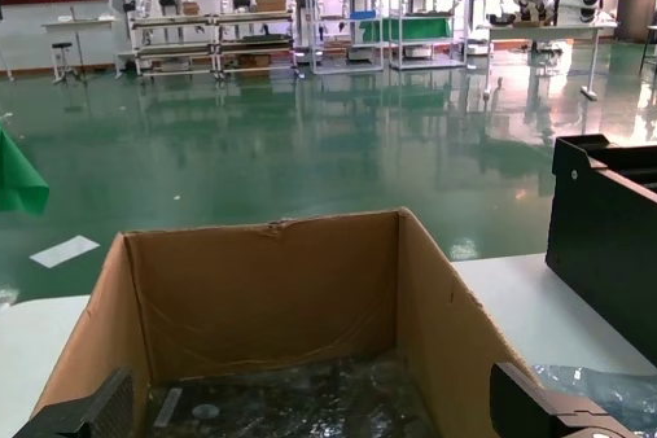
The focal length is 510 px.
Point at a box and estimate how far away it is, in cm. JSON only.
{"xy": [187, 303], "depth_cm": 44.1}
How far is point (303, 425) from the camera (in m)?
0.386
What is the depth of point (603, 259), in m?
0.518
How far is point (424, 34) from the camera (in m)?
6.003
